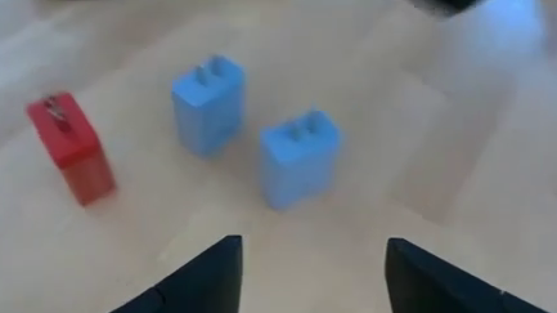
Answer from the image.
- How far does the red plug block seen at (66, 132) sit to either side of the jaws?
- 12.9 centimetres to the left
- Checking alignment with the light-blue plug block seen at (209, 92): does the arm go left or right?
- left
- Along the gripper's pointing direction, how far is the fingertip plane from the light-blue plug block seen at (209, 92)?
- 17.2 centimetres
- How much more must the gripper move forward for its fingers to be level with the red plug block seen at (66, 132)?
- 13.5 centimetres
